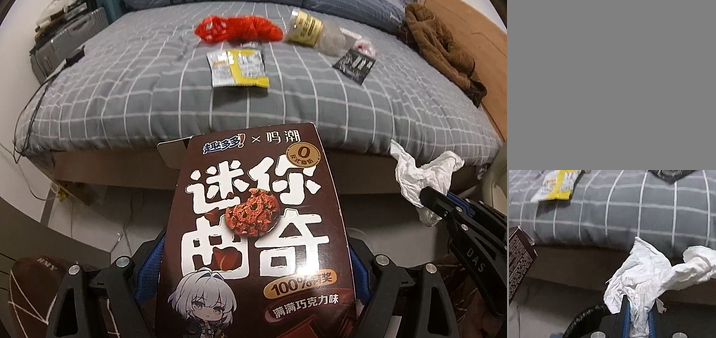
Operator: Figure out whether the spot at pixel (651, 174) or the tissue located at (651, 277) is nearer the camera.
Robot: tissue located at (651, 277)
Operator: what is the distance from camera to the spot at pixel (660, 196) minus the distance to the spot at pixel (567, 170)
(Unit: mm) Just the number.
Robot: -92
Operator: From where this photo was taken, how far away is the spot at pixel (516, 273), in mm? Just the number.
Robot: 162
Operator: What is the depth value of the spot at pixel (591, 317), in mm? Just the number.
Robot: 454
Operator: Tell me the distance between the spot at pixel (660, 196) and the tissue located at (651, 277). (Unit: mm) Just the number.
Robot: 157
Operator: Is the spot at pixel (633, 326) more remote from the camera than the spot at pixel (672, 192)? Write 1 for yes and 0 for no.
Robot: 0
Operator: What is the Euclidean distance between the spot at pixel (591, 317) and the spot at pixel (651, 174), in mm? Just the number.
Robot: 359
